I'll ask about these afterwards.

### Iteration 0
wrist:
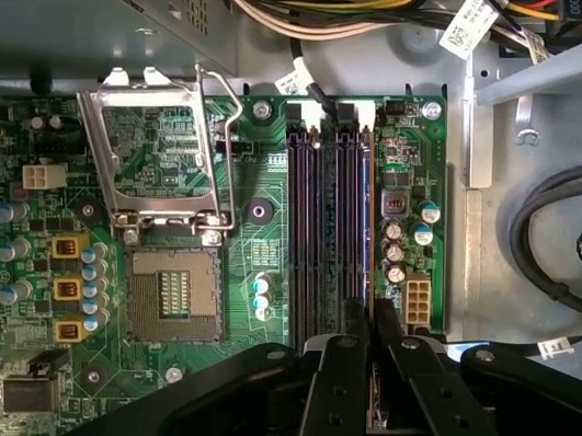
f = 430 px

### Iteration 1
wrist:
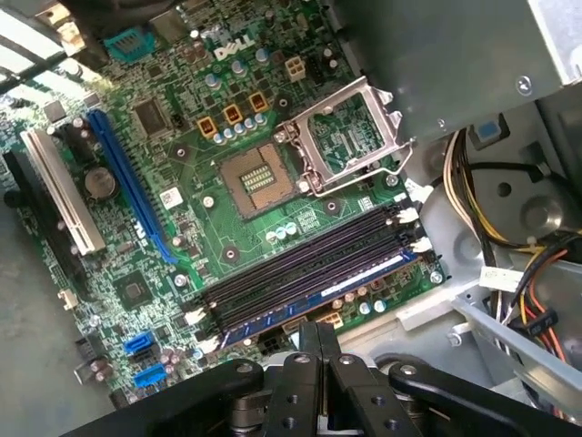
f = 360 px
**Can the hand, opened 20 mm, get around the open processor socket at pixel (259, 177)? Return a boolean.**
False

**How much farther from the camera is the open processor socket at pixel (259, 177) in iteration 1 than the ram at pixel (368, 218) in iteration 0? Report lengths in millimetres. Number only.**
63


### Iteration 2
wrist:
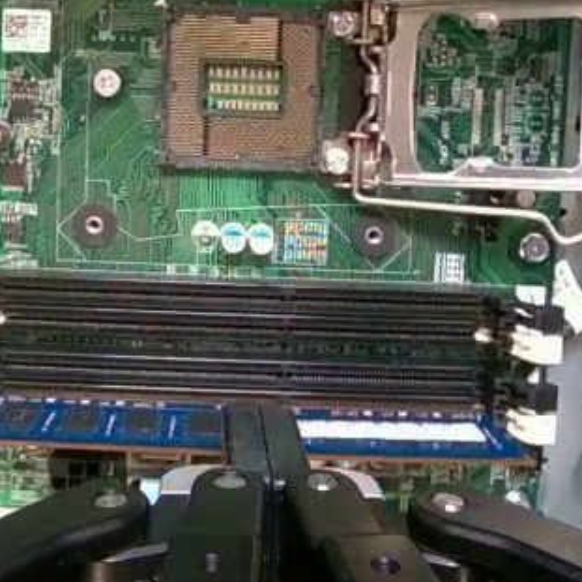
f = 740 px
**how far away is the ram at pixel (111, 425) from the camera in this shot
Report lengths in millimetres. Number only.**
183

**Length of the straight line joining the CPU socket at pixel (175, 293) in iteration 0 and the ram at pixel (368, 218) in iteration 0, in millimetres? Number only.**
91

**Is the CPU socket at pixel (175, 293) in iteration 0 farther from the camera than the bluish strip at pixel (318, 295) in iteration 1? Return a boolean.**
False

